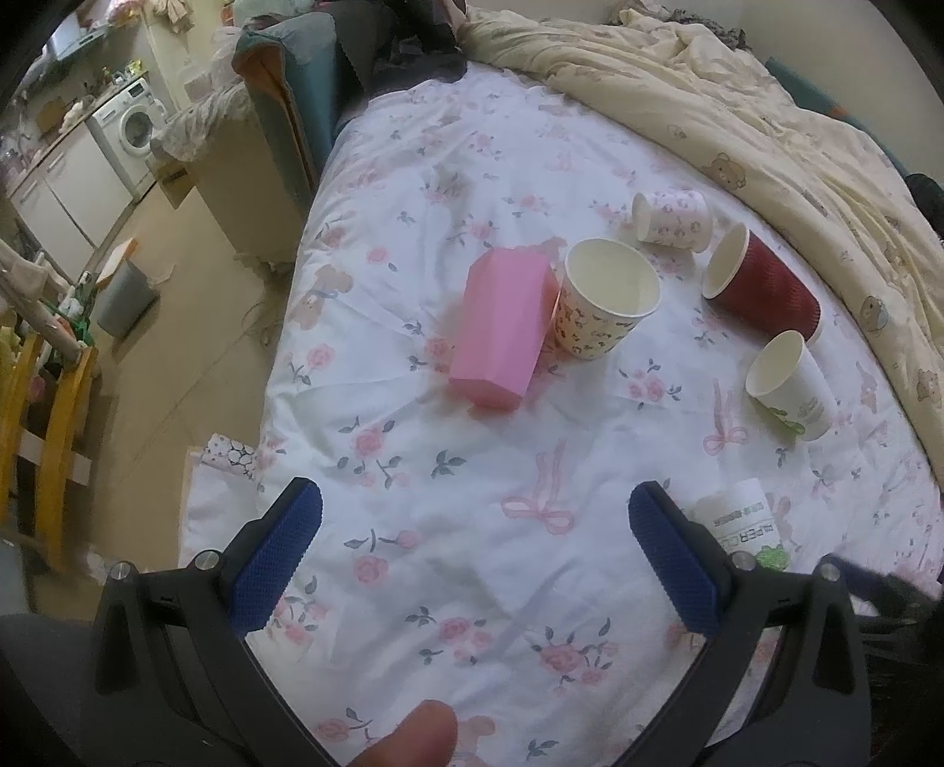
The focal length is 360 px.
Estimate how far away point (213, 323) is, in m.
0.880
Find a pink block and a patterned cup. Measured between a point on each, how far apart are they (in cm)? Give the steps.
Pink block: at (513, 288), depth ≈ 22.6 cm
Patterned cup: at (611, 288), depth ≈ 21.7 cm
Difference in the image plane ≈ 6.4 cm
Depth difference = 22.6 − 21.7 = 0.9 cm
Total distance = √(difference in the image plane² + depth difference²) = √(6.4² + 0.9²) = 6.5 cm
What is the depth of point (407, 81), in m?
0.493
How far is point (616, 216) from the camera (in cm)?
34.7
